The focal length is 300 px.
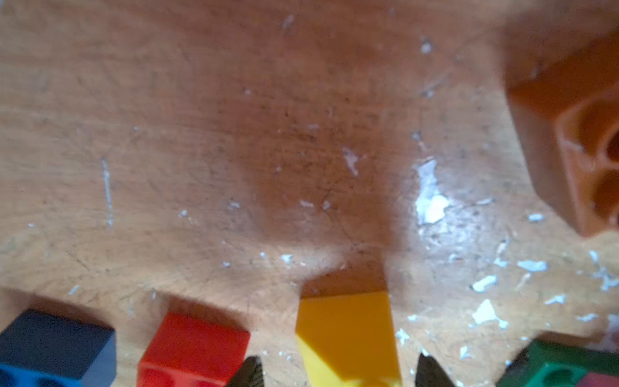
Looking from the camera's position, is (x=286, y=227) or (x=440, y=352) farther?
(x=440, y=352)

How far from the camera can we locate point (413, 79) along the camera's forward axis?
0.223 feet

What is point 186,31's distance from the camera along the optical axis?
6.9cm

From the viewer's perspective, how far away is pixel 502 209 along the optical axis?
81mm

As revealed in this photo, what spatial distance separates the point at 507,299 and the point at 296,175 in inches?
3.30

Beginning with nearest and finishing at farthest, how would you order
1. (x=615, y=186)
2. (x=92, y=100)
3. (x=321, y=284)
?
(x=615, y=186), (x=92, y=100), (x=321, y=284)

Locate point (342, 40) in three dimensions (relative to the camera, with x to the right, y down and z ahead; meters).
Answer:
(0.008, -0.032, 0.066)

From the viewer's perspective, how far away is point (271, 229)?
91 mm

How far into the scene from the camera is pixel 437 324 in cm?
10.5

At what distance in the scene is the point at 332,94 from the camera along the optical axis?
0.07 m

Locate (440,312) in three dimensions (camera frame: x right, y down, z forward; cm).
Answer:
(4.8, 4.0, 10.2)

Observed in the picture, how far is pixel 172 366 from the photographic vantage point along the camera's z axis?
99mm

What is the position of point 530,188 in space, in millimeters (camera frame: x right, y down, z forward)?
(62, -1, 77)

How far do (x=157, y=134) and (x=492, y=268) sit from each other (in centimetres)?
10.6

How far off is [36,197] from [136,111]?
0.04m

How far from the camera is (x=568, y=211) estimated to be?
0.206 feet

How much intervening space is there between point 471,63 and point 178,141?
0.244 ft

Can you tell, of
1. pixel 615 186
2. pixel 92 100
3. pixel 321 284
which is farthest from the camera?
pixel 321 284

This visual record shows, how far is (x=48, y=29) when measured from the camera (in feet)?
0.24

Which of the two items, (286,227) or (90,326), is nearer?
(286,227)

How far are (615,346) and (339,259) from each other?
117 millimetres

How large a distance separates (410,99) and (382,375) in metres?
0.07

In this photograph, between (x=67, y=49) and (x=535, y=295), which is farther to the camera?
(x=535, y=295)
